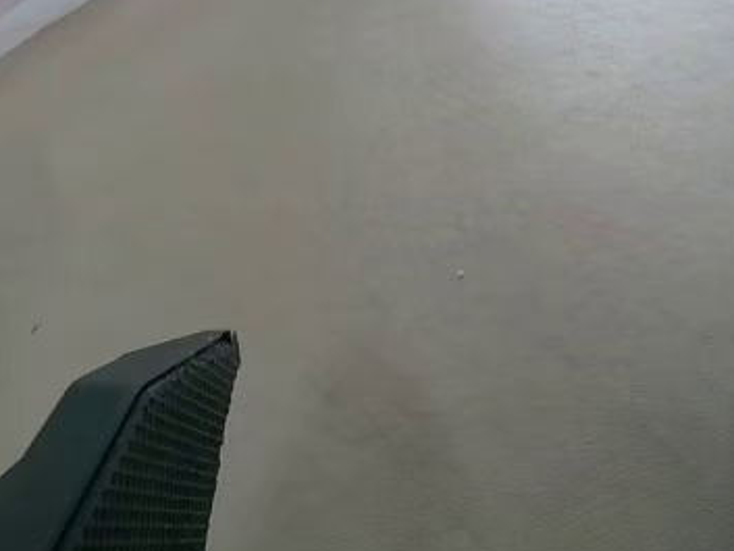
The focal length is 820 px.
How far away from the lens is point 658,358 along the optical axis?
0.12 metres

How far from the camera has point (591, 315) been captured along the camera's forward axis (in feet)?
0.43

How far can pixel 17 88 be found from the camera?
0.663ft

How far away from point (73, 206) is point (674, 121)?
12.1 cm

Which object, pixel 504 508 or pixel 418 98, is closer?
pixel 504 508

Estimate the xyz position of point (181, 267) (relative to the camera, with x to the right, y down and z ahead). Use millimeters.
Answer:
(-34, -1, 155)

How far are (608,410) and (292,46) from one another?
118 millimetres

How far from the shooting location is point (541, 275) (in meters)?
0.14

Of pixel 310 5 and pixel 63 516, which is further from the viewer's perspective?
pixel 310 5

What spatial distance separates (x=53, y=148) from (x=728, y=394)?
5.81 inches

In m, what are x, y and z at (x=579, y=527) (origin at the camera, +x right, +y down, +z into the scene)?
(0.029, 0.034, 0.109)

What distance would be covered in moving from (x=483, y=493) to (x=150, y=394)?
5.7 cm

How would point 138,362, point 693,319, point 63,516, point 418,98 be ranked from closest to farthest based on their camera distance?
point 63,516, point 138,362, point 693,319, point 418,98

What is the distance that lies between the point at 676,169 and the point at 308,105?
78 millimetres

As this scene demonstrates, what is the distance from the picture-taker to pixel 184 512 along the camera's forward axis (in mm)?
83

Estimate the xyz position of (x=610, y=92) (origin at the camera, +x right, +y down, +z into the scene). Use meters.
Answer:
(0.049, -0.037, 0.163)

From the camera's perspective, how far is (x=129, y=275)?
15.7 centimetres

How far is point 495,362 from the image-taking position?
12.8 cm

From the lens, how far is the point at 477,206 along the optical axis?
0.15m

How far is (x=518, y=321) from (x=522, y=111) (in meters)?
0.05

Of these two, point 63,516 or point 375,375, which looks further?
point 375,375

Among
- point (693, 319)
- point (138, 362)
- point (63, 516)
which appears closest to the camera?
point (63, 516)

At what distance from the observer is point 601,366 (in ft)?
0.41
